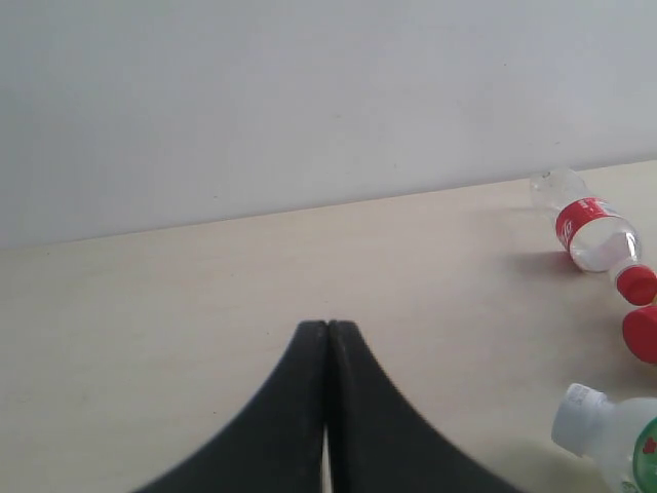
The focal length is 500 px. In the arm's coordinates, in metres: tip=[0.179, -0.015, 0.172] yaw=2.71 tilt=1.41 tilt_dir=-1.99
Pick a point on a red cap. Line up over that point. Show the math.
Red cap: at (640, 324)
Where the gripper would land: below the picture
Offset right in the picture ≈ 0.215 m
Offset up in the picture ≈ 0.204 m
Picture right, in the arm's axes = (cos(yaw), sin(yaw)) = (cos(2.71), sin(2.71)) = (-0.908, 0.418)
Picture up, in the arm's axes = (-sin(yaw), cos(yaw)) = (-0.418, -0.908)
Move = offset right * picture right + offset up * picture up = 0.215 * (-0.908, 0.418) + 0.204 * (-0.418, -0.908) = (-0.280, -0.095) m
New position = tip + move = (0.179, -0.015) + (-0.280, -0.095) = (-0.101, -0.110) m
Length of the move = sqrt((-0.280)^2 + (-0.095)^2) = 0.296 m
Already lined up (within 0.02 m)? 0.296 >= 0.02, so no
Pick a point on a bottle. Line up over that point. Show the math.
Bottle: at (601, 240)
Where the gripper would land: below the picture
Offset right in the picture ≈ 0.241 m
Offset up in the picture ≈ 0.319 m
Picture right, in the arm's axes = (cos(yaw), sin(yaw)) = (cos(2.71), sin(2.71)) = (-0.908, 0.418)
Picture up, in the arm's axes = (-sin(yaw), cos(yaw)) = (-0.418, -0.908)
Move = offset right * picture right + offset up * picture up = 0.241 * (-0.908, 0.418) + 0.319 * (-0.418, -0.908) = (-0.352, -0.189) m
New position = tip + move = (0.179, -0.015) + (-0.352, -0.189) = (-0.173, -0.204) m
Length of the move = sqrt((-0.352)^2 + (-0.189)^2) = 0.400 m
Already lined up (within 0.02 m)? 0.400 >= 0.02, so no
